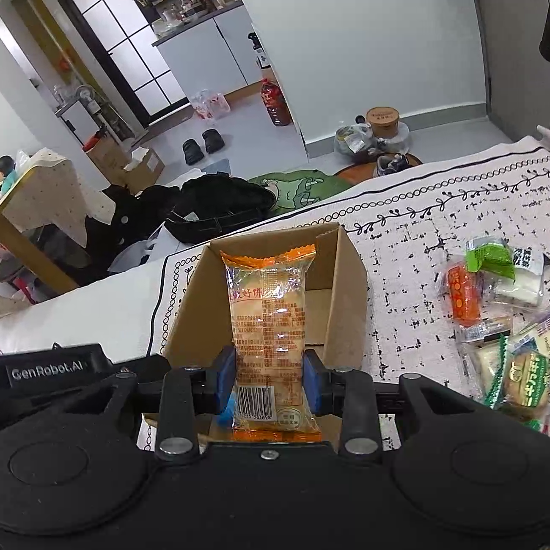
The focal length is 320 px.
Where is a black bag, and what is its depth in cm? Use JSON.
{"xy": [214, 205], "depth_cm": 105.7}
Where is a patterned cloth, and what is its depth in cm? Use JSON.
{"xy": [529, 190], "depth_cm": 29.2}
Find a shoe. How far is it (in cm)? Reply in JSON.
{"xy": [193, 153], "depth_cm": 171.2}
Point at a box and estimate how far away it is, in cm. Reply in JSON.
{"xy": [336, 273], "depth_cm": 24.2}
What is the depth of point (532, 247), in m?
0.25
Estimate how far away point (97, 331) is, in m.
0.48
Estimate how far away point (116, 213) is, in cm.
126.8
